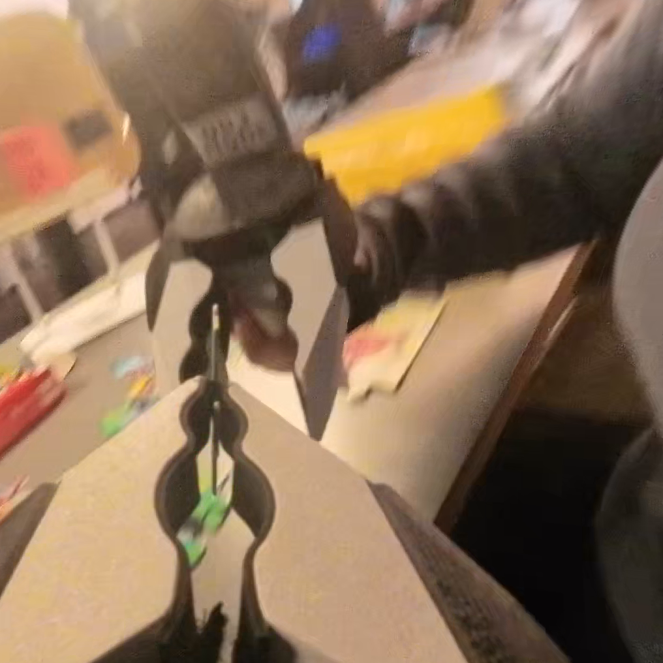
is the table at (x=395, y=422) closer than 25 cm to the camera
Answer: No
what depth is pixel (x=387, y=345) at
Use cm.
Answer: 47.8 cm
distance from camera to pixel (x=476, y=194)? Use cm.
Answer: 38.7 cm
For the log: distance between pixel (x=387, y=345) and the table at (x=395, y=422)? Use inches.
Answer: 4.2 in
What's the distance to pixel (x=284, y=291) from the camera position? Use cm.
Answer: 23.5 cm
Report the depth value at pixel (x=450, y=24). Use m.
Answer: 1.246 m
